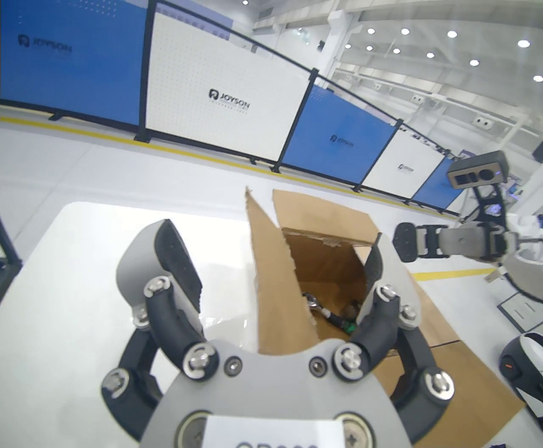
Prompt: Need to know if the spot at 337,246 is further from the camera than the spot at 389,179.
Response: No

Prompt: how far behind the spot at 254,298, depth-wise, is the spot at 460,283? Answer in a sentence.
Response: Taking the spot at 254,298 as the reference, the spot at 460,283 is farther away by 6.0 feet.

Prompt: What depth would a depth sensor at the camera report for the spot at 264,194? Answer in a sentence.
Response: The z-distance from the camera to the spot at 264,194 is 6.9 feet.

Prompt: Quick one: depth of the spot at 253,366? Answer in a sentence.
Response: The spot at 253,366 lies at roughly 0.2 feet from the camera.

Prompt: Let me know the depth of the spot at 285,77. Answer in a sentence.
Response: As far as I can tell, the spot at 285,77 is 6.4 feet from the camera.

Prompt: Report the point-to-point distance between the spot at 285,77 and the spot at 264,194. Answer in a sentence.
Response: Measured point to point, the spot at 285,77 and the spot at 264,194 are 3.9 feet apart.

